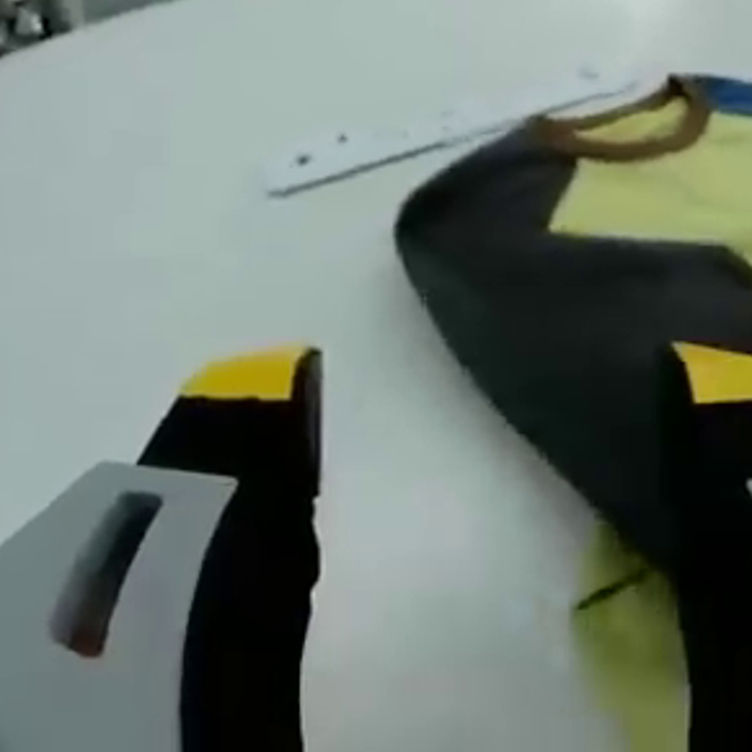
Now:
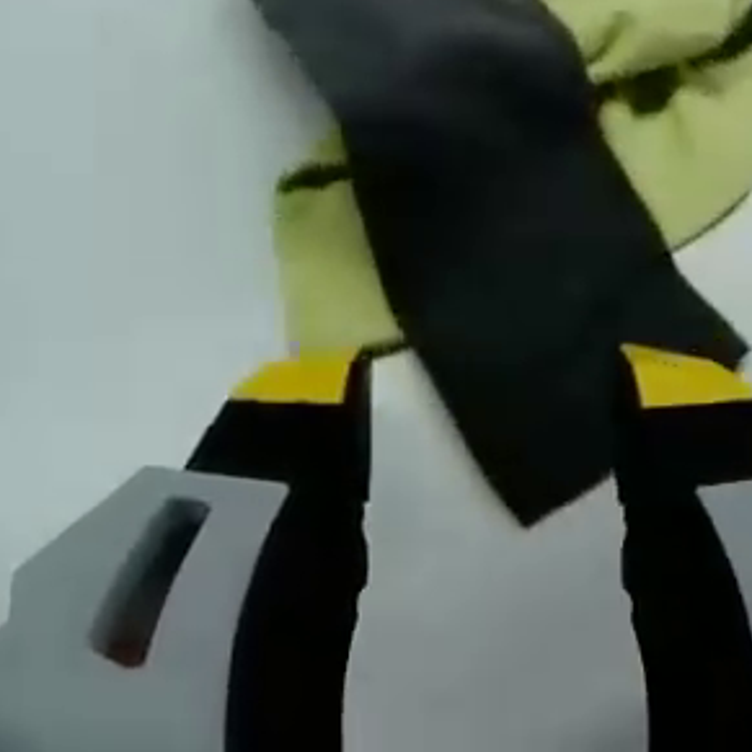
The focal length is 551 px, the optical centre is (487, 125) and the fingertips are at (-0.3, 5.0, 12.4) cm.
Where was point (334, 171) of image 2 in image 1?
[627, 579]
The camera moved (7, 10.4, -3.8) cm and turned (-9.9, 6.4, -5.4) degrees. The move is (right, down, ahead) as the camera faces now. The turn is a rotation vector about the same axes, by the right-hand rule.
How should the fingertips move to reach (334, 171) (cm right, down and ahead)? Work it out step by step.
Match in image 1: (627, 579)
Lens distortion: too large to triangulate
Depth by eye ≈ 18.7 cm
Right of the camera ≈ -5.4 cm
Down from the camera ≈ 1.6 cm
From the fingertips = (right, down, depth) - fingertips = (-5.4, 1.6, 18.7) - (-0.3, 5.0, 12.4) = (-5.1, -3.4, 6.3) cm
Between the fingers? no
